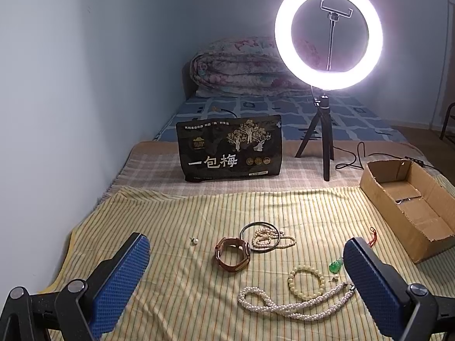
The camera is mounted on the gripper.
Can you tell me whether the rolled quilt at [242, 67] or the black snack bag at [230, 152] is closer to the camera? The black snack bag
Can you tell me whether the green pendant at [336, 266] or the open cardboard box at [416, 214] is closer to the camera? The green pendant
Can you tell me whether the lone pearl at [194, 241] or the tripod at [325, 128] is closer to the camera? The lone pearl
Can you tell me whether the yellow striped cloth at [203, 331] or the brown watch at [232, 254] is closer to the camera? The yellow striped cloth
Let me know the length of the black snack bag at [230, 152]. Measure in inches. 9.4 in
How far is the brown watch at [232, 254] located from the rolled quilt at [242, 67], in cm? 107.0 cm
